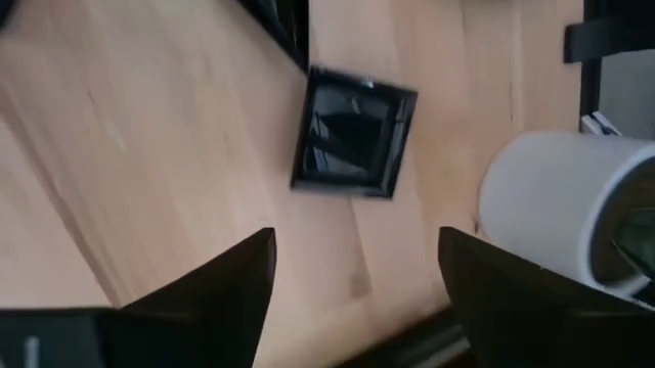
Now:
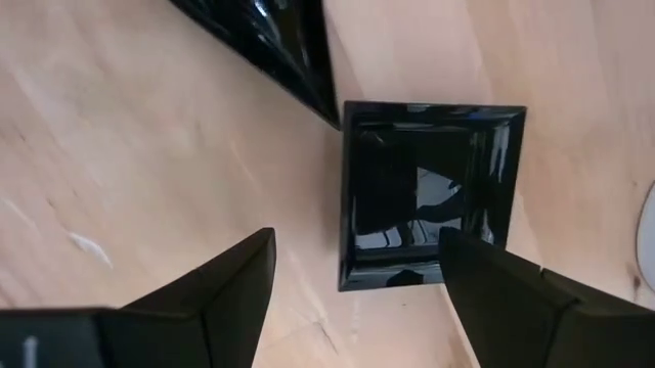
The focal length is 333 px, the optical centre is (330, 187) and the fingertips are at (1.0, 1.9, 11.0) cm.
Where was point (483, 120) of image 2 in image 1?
[393, 95]
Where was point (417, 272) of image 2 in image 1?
[339, 189]
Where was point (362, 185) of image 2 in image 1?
[312, 131]
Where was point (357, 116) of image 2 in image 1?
[317, 76]
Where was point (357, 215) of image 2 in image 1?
[307, 149]
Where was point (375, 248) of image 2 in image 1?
[314, 170]
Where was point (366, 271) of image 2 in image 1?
[307, 182]
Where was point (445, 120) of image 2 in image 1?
[369, 88]
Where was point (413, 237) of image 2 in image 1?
[338, 167]
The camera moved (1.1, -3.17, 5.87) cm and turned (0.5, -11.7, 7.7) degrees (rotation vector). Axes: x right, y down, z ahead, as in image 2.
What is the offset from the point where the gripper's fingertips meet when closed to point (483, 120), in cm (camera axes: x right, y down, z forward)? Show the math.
Match in image 1: (393, 95)
Lens distortion: small
Corrected for the turn = (393, 95) rotated by (-0.5, 11.7, -7.7) degrees = (453, 80)
Disparity in y = 80 - 120 = -40 px
Pixels from centre = 80 - 187 = -107 px
Depth = (focal length * move down - pixels from centre * move ahead) / disparity = (333 * (-3.17) - (-107) * 5.87) / (-40) = (-1055.61 - (-628.09)) / (-40) = -427.52 / (-40) = 10.7 cm
Right of the camera = (x - centre x) * depth / focal length = (483 - 330) * 10.7 / 333 = 4.9 cm
Down from the camera = (y - centre y) * depth / focal length = (120 - 187) * 10.7 / 333 = -2.2 cm
Offset = (right, down, depth) - fingertips = (4.9, -2.2, 10.7) - (1.0, 1.9, 11.0) = (3.9, -4.1, -0.3) cm
Between the fingers? no
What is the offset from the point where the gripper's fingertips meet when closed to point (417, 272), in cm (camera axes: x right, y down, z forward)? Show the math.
Match in image 1: (339, 189)
Lens distortion: small
Corrected for the turn = (339, 189) rotated by (-0.5, 11.7, -7.7) degrees = (409, 186)
Disparity in y = 186 - 272 = -86 px
Pixels from centre = 186 - 187 = -1 px
Depth = (focal length * move down - pixels from centre * move ahead) / disparity = (333 * (-3.17) - (-1) * 5.87) / (-86) = (-1055.61 - (-5.87)) / (-86) = -1049.74 / (-86) = 12.2 cm
Right of the camera = (x - centre x) * depth / focal length = (417 - 330) * 12.2 / 333 = 3.2 cm
Down from the camera = (y - centre y) * depth / focal length = (272 - 187) * 12.2 / 333 = 3.1 cm
Offset = (right, down, depth) - fingertips = (3.2, 3.1, 12.2) - (1.0, 1.9, 11.0) = (2.2, 1.2, 1.2) cm
Between the fingers? maybe
